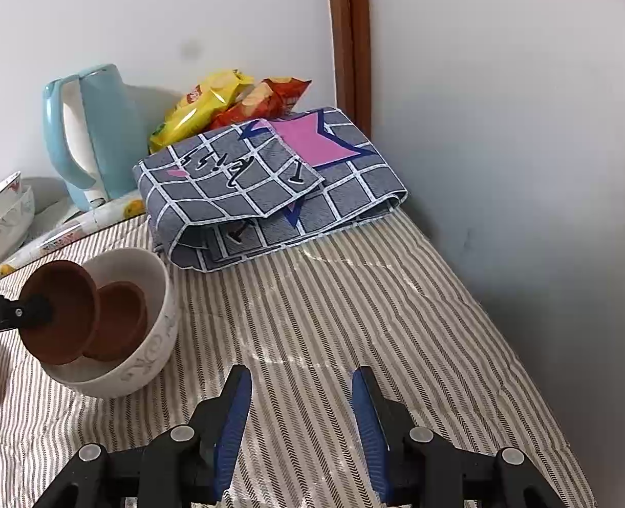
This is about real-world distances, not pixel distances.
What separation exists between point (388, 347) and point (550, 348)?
0.235 metres

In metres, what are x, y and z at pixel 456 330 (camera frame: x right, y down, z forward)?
(0.116, 0.058, 0.229)

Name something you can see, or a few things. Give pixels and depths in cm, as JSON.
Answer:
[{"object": "brown saucer", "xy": [119, 322], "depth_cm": 20.0}, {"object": "striped quilt", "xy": [347, 304], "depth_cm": 25.2}]

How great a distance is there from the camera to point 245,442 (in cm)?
17.2

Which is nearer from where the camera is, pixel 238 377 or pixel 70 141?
pixel 238 377

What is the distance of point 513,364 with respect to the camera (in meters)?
0.204

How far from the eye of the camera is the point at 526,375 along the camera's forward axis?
19.5 centimetres

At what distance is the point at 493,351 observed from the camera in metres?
0.212

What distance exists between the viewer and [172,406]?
7.44 inches

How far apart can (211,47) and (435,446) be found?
58.0 cm

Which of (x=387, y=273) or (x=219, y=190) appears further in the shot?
(x=219, y=190)

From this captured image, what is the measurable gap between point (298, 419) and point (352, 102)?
1.820 feet

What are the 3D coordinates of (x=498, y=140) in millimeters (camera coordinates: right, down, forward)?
(211, -136, 299)

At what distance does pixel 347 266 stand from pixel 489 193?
0.700ft

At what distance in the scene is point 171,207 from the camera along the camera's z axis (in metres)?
0.260

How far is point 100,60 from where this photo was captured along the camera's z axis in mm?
361

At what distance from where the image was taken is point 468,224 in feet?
1.308

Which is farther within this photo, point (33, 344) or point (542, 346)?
point (542, 346)
